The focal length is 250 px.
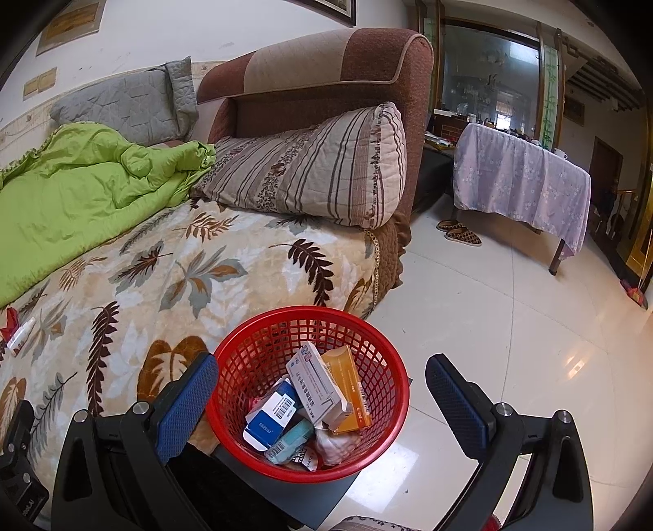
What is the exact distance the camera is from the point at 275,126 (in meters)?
0.743

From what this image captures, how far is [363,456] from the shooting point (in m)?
0.175

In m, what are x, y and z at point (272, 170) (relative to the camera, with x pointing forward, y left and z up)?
(0.562, 0.122, 0.272)

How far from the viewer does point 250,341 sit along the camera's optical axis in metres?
0.291

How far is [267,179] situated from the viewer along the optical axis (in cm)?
55.3

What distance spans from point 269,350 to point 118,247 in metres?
0.481

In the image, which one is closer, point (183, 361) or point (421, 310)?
point (183, 361)

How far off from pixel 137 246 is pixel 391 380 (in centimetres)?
58.0

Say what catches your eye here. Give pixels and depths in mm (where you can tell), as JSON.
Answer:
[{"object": "red mesh basket", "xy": [252, 368]}, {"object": "shiny tiled floor", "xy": [510, 327], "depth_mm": 843}, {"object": "cloth-covered table", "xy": [527, 179]}]

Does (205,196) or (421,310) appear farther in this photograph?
(421,310)

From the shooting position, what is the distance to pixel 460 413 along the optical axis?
0.070 m

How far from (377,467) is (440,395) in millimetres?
587

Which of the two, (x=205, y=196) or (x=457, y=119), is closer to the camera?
(x=205, y=196)

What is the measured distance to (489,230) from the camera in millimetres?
1571

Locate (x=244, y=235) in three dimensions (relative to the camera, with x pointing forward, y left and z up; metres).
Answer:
(0.475, 0.154, 0.093)

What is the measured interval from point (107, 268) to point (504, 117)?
3.515 meters

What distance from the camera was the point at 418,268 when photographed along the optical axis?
45.80 inches

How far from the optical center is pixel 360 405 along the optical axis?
0.261 metres
